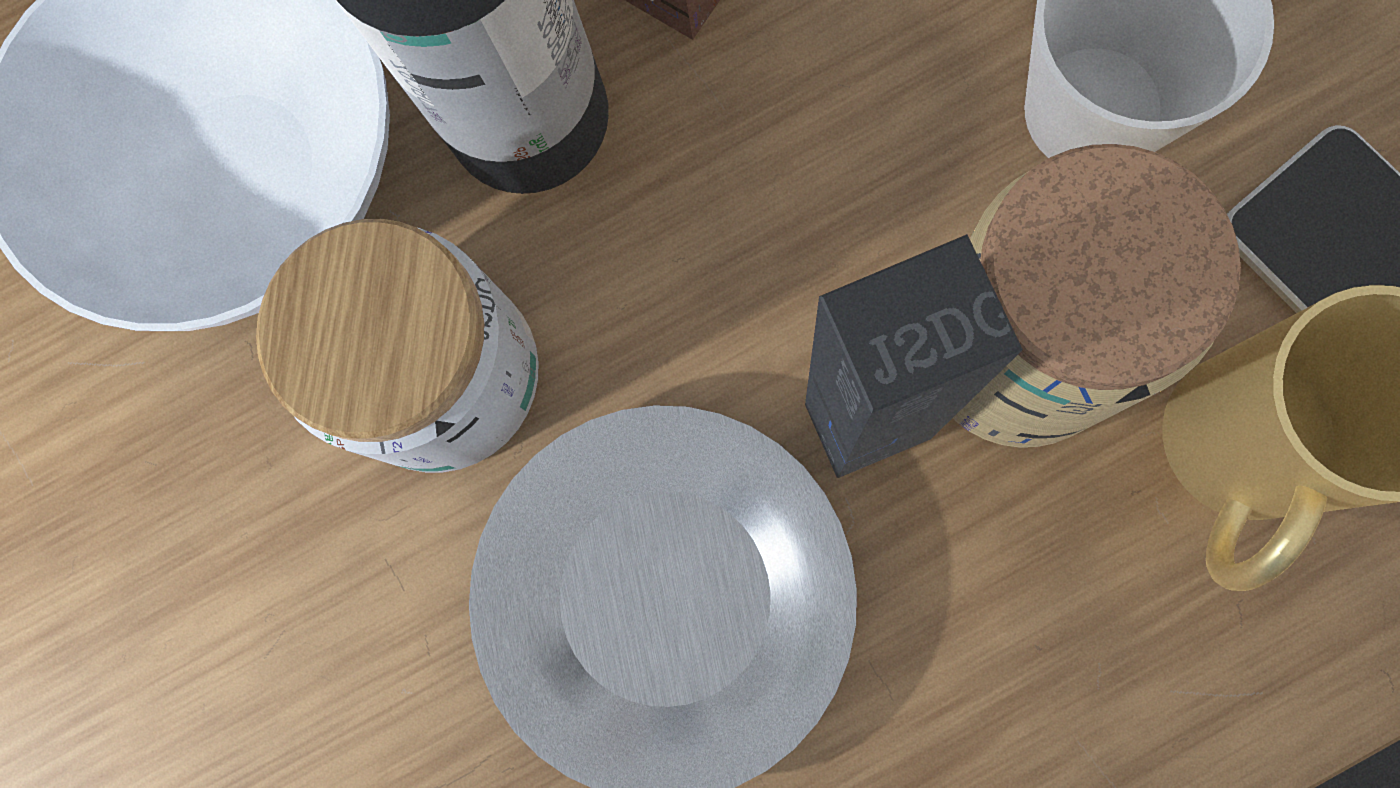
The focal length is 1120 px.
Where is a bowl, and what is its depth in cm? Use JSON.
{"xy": [181, 150], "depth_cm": 52.4}
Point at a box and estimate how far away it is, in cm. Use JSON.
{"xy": [904, 354], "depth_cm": 29.7}
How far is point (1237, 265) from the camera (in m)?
0.342
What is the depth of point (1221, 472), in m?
0.427
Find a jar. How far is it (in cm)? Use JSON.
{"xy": [396, 347], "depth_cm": 40.4}
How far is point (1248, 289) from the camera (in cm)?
48.2
